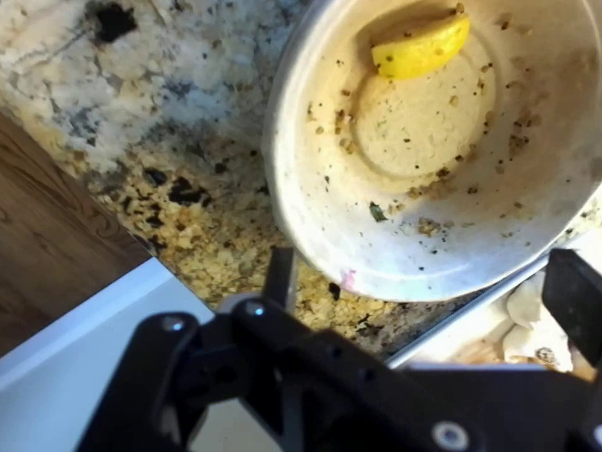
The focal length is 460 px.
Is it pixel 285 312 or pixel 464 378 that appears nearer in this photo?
pixel 464 378

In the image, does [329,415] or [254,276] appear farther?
[254,276]

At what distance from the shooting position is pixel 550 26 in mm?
242

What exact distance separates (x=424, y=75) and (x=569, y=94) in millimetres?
85

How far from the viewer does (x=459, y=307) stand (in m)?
0.373

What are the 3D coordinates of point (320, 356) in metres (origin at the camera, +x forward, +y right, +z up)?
(0.089, 0.004, -0.025)

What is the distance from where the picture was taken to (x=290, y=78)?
195mm

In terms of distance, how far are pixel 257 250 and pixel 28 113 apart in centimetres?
14.5

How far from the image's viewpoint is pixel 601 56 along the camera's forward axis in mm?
234

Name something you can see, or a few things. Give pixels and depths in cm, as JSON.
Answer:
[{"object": "inner bowl", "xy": [434, 144], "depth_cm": 28.8}]

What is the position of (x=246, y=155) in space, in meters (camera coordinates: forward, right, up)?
(0.273, -0.032, 0.041)

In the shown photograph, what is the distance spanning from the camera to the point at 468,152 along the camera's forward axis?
0.299 meters

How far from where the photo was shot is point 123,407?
85 mm

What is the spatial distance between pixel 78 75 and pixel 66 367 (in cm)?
112.9

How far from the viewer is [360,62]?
255mm

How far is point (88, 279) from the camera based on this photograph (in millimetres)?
1269

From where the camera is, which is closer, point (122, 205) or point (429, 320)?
point (122, 205)

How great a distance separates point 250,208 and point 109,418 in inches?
8.37
